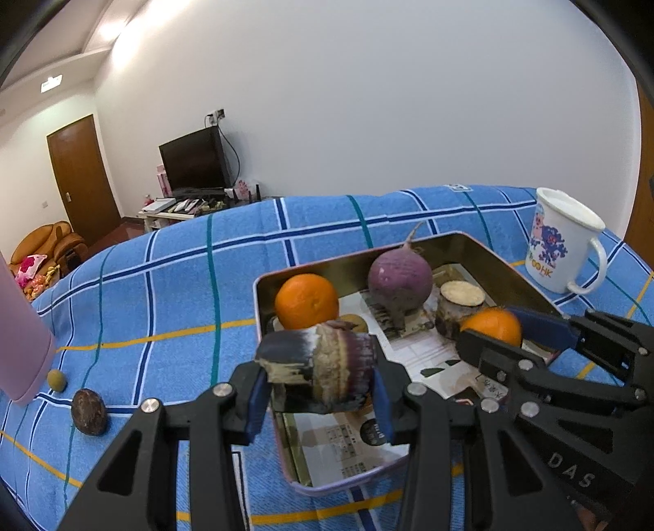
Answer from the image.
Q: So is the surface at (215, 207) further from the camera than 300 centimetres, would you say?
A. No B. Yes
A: A
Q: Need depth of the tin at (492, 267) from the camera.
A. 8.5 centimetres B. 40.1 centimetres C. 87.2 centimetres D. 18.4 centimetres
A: D
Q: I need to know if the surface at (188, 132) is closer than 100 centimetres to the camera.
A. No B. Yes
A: A
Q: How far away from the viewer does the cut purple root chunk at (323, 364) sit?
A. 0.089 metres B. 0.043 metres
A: A
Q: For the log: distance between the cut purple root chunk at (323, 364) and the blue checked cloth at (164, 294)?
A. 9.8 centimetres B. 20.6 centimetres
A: B
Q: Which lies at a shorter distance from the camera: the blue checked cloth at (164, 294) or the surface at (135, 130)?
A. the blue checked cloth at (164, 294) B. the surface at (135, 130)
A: A
